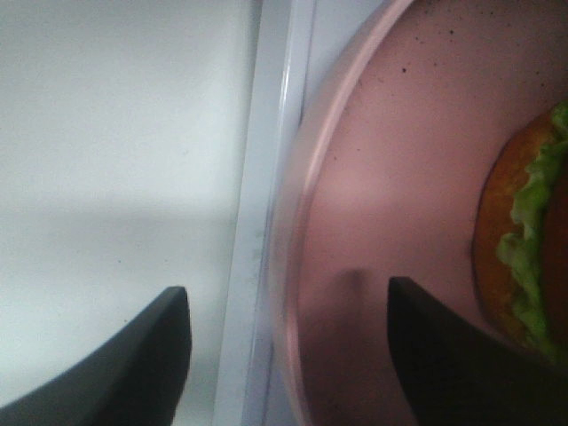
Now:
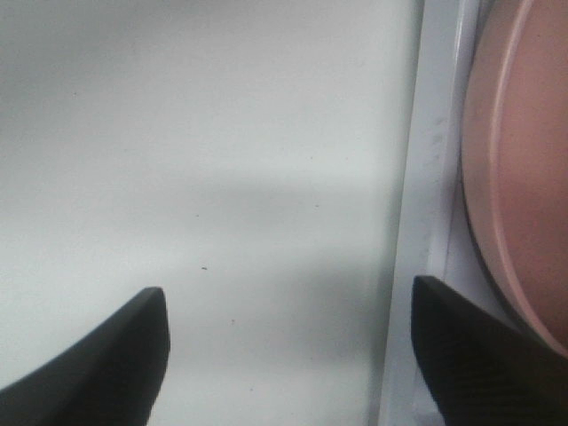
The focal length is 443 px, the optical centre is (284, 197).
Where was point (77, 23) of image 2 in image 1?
out of view
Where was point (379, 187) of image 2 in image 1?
[205, 294]
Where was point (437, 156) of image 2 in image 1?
[254, 277]
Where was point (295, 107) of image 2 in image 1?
[97, 201]
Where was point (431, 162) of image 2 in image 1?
[250, 282]
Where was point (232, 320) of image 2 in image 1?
out of view
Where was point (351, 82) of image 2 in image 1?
[172, 174]
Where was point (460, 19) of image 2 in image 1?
[276, 128]
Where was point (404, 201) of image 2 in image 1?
[227, 317]
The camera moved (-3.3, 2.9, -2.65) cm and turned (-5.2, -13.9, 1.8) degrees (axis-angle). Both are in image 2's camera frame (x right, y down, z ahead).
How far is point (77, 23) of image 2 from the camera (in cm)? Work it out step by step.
In image 1: out of view, so can't triangulate
Depth ≈ 18.3 cm
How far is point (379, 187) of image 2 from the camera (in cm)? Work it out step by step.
In image 1: (205, 294)
Lens distortion: small
Without the rotation = (205, 294) rotated by (5.2, 13.9, -1.8) degrees = (316, 252)
Parallax in y = 252 − 187 = 65 px
Pixels from centre = 252 − 197 = 55 px
Depth = (focal length × move down − pixels from centre × move ahead) ÷ parallax = (443 × 2.9 − 55 × (-2.65)) ÷ 65 = (1284.7 − (-145.75)) ÷ 65 = 1430.45 ÷ 65 = 22.0 cm
